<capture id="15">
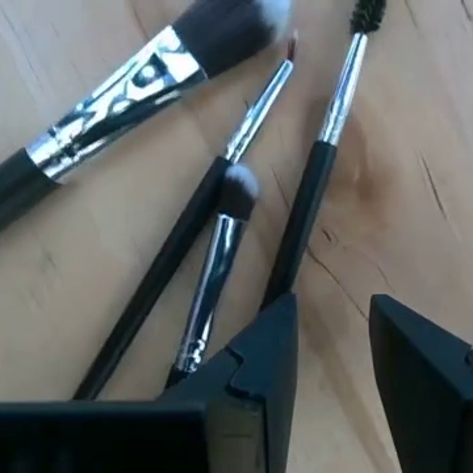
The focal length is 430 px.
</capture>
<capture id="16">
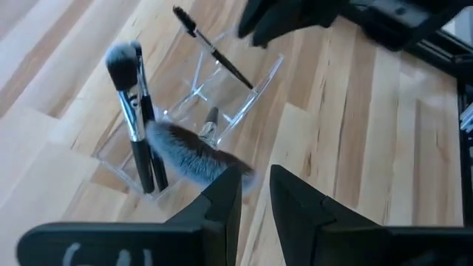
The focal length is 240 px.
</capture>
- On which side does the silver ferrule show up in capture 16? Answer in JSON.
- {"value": "left"}
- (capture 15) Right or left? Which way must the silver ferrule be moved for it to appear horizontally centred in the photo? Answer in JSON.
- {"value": "right"}
